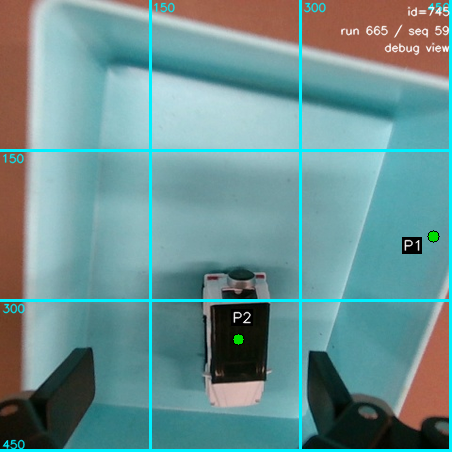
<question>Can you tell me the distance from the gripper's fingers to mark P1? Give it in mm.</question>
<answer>162</answer>
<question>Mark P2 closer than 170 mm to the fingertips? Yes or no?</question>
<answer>yes</answer>
